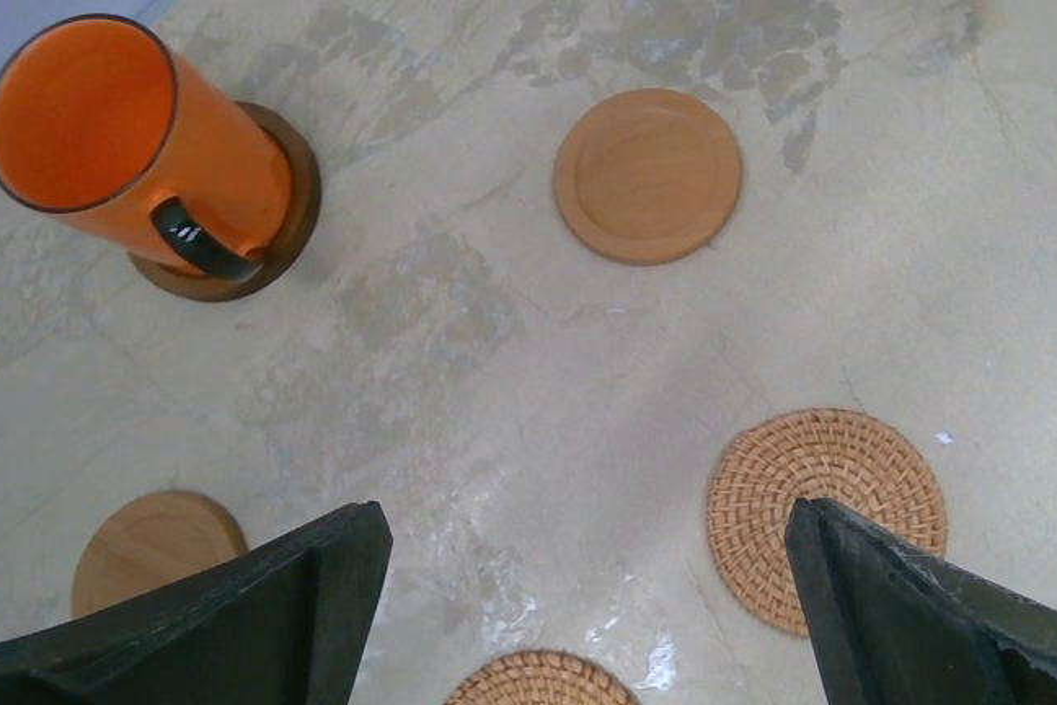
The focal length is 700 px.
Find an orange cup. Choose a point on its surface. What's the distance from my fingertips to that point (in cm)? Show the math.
Where the fingertips would meet: pixel (590, 517), depth ≈ 14.8 cm
Orange cup: pixel (186, 212), depth ≈ 27.9 cm
Ahead = object depth - fingertip depth = 27.9 - 14.8 = 13.1 cm
Right of the fingertips ≈ -16.9 cm
Down from the fingertips ≈ -9.9 cm
Total distance = √(ahead² + right² + down²) = √(13.1² + (-16.9)² + (-9.9)²) = 23.6 cm
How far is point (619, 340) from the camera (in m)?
0.329
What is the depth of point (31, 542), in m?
0.352
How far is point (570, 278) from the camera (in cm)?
33.8
